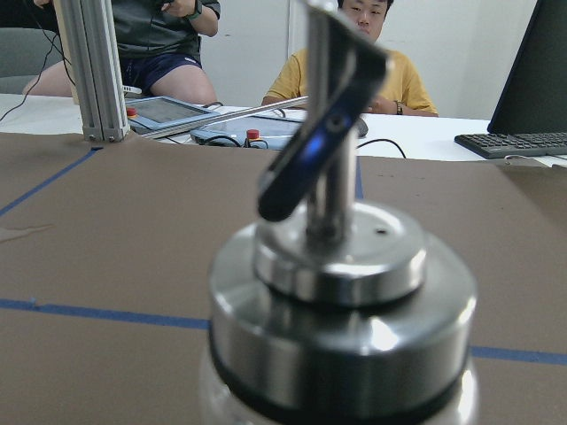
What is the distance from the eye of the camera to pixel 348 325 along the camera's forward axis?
0.382ft

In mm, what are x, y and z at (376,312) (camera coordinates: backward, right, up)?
(-120, 27, -30)

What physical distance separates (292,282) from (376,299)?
2.5 centimetres

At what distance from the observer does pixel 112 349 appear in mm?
285

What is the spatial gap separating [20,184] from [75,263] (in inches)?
8.67

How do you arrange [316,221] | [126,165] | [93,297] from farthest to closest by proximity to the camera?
[126,165], [93,297], [316,221]

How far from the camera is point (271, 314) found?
0.398 feet

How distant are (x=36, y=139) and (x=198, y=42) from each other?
1.177 metres

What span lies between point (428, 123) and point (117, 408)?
116.7 centimetres

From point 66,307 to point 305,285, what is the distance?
0.271 metres

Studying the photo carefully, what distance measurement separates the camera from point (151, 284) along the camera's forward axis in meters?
0.349

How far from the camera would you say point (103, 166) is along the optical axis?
0.579 m

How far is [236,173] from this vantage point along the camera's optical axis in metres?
0.569

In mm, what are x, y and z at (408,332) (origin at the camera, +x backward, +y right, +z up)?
(-116, 35, -34)

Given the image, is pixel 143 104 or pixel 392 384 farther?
pixel 143 104

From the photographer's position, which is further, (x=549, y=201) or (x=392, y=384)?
(x=549, y=201)

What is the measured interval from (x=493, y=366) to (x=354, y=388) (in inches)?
8.65

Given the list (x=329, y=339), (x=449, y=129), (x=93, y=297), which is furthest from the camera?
(x=449, y=129)

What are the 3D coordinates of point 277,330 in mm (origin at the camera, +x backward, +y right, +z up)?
(-117, -2, -34)

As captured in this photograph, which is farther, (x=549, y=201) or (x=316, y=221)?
(x=549, y=201)

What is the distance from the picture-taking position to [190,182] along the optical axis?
21.14 inches

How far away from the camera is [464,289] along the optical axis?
13.3 centimetres

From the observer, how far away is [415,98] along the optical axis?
1.563m
